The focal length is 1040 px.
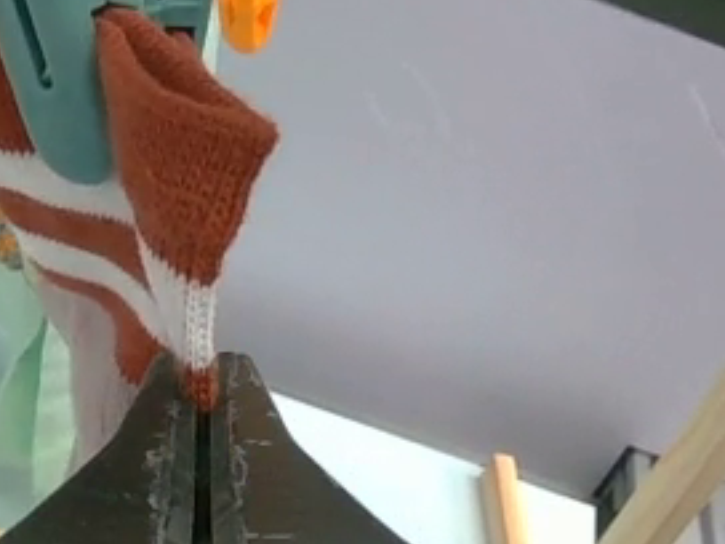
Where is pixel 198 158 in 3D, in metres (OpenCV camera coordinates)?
(-0.019, -0.013, 0.119)

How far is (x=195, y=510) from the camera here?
0.097 meters

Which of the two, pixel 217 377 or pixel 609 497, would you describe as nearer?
pixel 217 377

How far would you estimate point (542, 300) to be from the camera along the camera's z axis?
633mm

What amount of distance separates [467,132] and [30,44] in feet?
1.502

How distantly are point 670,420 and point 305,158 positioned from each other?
0.930 ft

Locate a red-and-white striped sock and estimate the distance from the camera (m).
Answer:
[155,158], 0.121 m

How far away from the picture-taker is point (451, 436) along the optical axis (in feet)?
2.314

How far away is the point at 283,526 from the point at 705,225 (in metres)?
0.539

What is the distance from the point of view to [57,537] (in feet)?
0.271

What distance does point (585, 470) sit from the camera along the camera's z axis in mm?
711

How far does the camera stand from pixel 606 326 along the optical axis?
0.639 metres

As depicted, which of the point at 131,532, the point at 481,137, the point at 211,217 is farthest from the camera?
the point at 481,137

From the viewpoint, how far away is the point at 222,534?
0.087 metres

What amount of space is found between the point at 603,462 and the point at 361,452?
6.68 inches

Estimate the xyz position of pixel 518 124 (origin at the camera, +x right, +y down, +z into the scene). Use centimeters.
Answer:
(8.0, -7.9, 56.6)

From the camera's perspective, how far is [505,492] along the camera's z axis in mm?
625

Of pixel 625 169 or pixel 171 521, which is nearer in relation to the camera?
pixel 171 521
